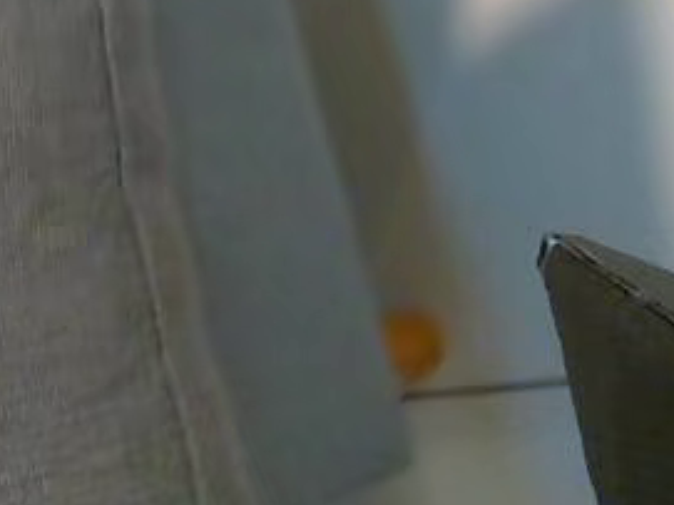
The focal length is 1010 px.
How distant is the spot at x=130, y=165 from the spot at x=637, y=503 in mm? Approximately 144mm.
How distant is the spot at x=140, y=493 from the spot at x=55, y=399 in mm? Approximately 25mm.
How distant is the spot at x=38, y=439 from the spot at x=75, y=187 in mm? Approximately 53mm.
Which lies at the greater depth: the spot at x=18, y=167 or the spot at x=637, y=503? The spot at x=18, y=167.
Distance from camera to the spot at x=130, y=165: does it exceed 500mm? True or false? False.
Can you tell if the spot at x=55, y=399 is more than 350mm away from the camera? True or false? False.
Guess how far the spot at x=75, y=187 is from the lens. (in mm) Approximately 212mm.
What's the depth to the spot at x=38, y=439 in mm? Approximately 196mm.
